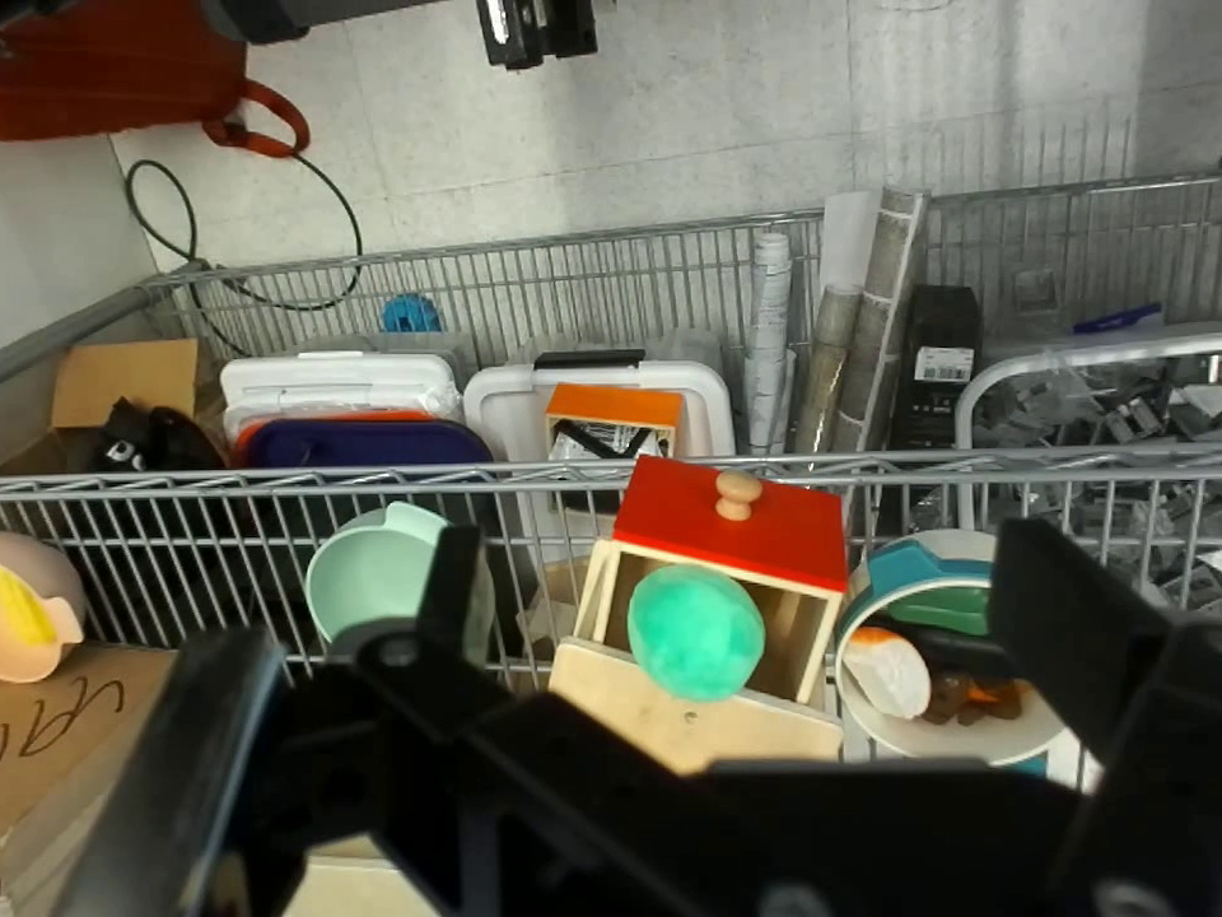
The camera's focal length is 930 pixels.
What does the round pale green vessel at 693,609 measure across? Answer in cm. 6.7 cm.
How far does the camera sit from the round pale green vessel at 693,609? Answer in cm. 42.9 cm.
